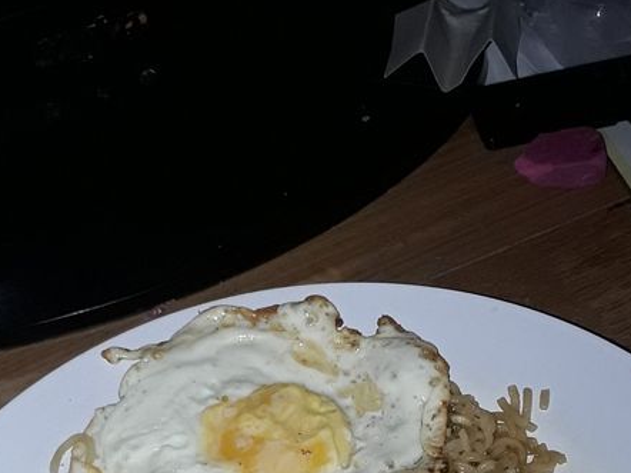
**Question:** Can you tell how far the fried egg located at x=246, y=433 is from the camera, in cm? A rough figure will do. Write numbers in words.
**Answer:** forty-six centimetres

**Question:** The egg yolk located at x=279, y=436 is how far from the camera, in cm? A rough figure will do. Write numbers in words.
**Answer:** forty-six centimetres

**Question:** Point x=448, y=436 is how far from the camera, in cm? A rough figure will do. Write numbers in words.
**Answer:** forty-seven centimetres

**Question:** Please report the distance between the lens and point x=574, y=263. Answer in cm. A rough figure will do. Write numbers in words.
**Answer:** fifty-four centimetres

